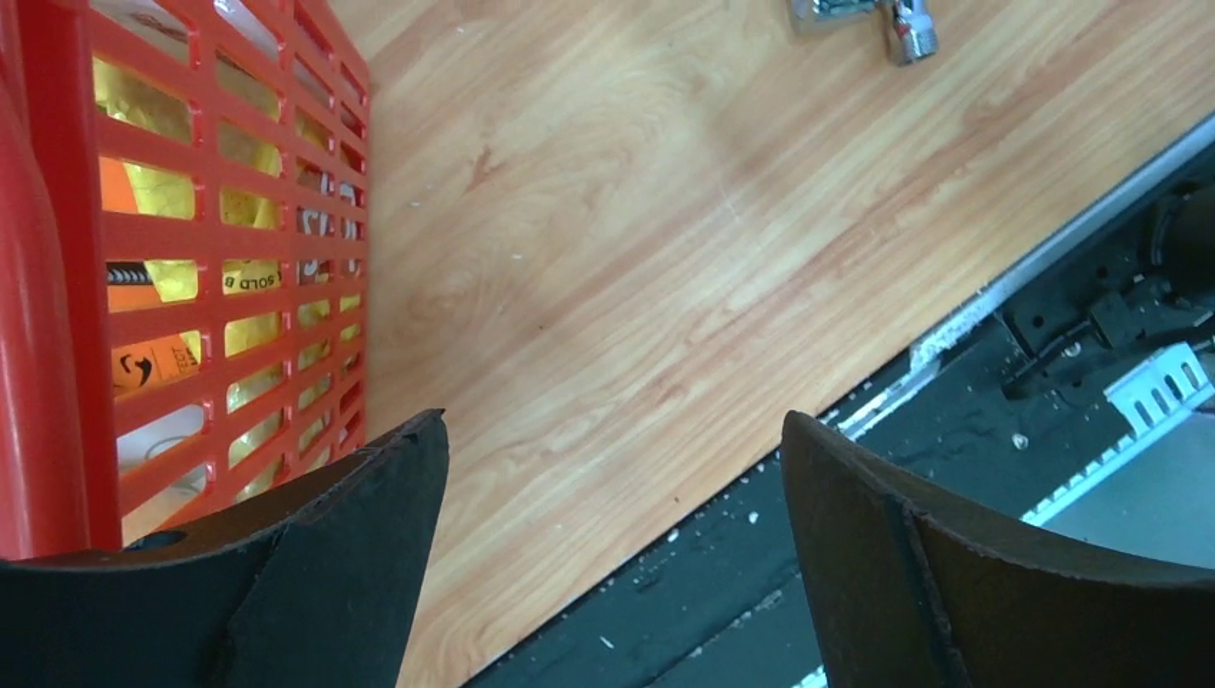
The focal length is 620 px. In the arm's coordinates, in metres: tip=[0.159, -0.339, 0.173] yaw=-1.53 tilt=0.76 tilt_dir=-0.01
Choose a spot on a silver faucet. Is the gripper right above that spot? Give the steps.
Silver faucet: pixel (909, 43)
Going straight down, the gripper lands at: (598, 341)
Offset right in the picture ≈ 0.141 m
Offset up in the picture ≈ 0.140 m
Picture right, in the arm's axes = (cos(yaw), sin(yaw)) = (cos(-1.53), sin(-1.53)) = (0.041, -0.999)
Picture up, in the arm's axes = (-sin(yaw), cos(yaw)) = (0.999, 0.041)
Move = offset right × picture right + offset up × picture up = 0.141 × (0.041, -0.999) + 0.140 × (0.999, 0.041) = (0.146, -0.135) m
Target = tip + move = (0.159, -0.339) + (0.146, -0.135) = (0.305, -0.474) m
Distance to move = √(0.146² + (-0.135)²) = 0.199 m
Lined up (within 0.02 m)? 0.199 ≥ 0.02, so no
